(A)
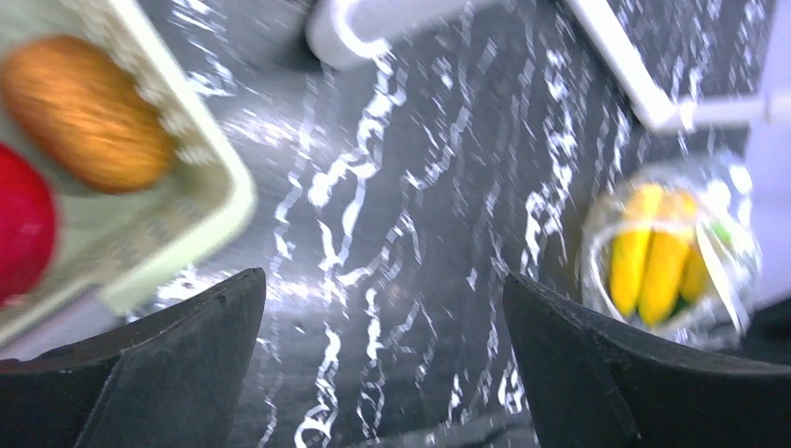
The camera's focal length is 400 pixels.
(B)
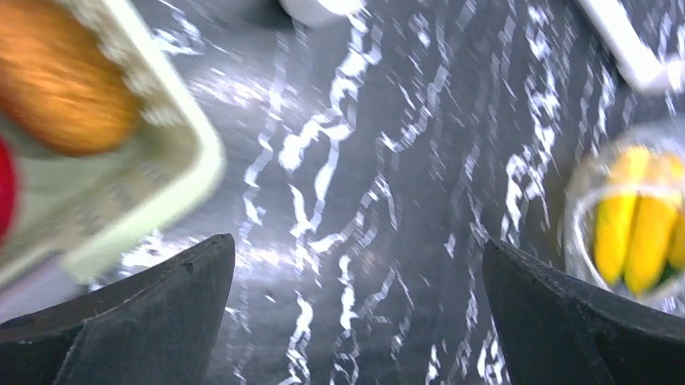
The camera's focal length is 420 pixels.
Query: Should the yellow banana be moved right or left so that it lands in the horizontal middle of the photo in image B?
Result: Left
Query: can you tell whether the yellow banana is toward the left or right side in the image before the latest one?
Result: Right
